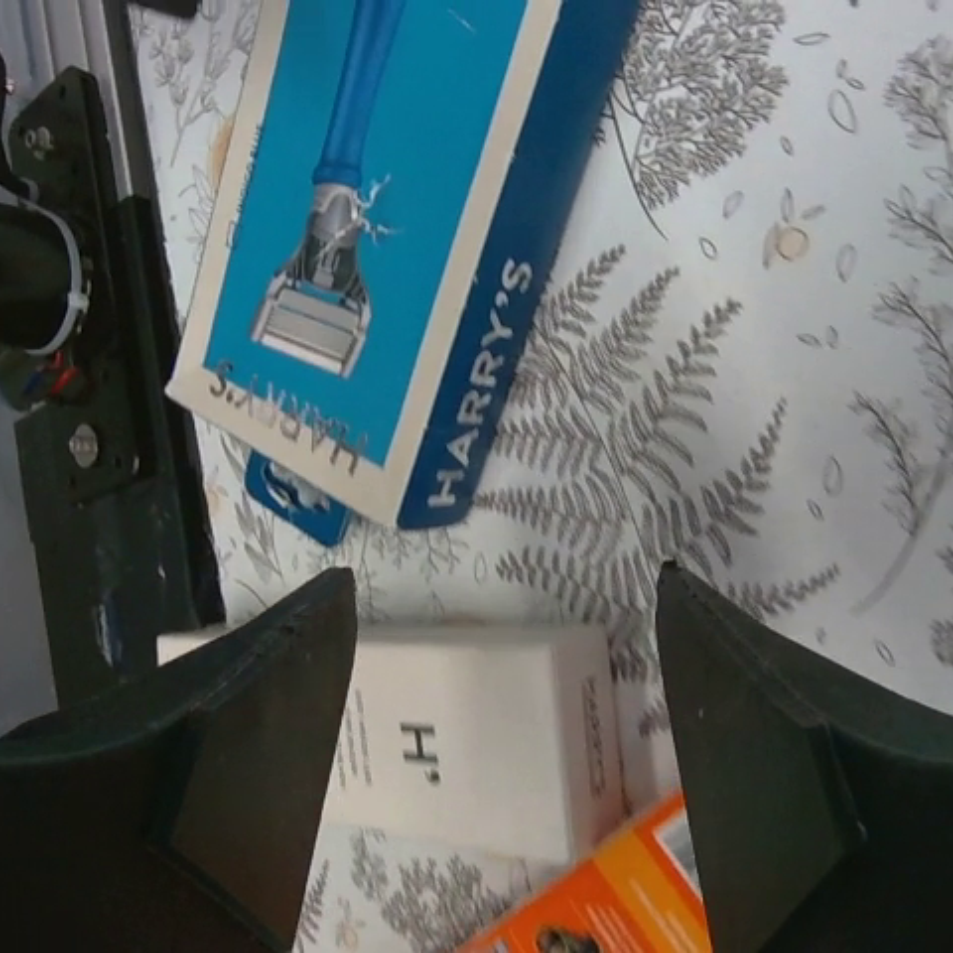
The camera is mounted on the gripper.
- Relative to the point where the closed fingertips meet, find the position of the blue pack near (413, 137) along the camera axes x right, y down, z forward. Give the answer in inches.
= -1.0, -4.5, 2.6
